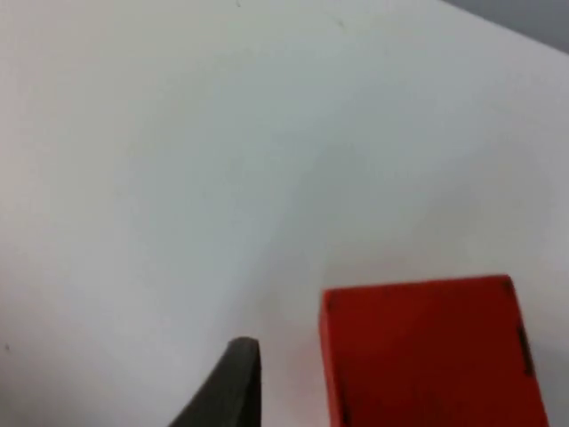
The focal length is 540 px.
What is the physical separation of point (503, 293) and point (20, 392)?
152 millimetres

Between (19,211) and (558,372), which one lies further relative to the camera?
(19,211)

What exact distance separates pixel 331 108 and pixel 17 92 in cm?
12.5

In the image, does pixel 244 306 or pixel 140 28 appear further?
pixel 140 28

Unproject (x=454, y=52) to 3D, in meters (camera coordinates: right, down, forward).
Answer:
(0.069, -0.071, 0.219)

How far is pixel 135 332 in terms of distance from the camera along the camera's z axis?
0.185 meters

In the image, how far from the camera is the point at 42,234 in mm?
197

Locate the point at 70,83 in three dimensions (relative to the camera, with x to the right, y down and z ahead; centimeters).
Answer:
(-8.5, -5.8, 21.8)

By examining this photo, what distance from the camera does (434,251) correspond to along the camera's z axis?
0.192m

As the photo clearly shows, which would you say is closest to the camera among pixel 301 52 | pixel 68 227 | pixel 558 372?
pixel 558 372

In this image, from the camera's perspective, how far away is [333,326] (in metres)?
0.136

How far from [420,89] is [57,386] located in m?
0.170

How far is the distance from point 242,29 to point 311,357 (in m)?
0.135

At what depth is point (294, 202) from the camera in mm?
199

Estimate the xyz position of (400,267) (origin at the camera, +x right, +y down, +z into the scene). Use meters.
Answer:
(0.041, 0.013, 0.190)

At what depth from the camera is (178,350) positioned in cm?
18.2

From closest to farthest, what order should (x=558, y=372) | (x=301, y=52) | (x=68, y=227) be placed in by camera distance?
(x=558, y=372)
(x=68, y=227)
(x=301, y=52)

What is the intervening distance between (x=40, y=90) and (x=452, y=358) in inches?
7.23

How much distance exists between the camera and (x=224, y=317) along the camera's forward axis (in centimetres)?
18.6

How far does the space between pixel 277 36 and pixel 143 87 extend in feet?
0.192

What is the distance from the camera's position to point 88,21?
0.228 meters

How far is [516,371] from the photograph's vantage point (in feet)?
0.429
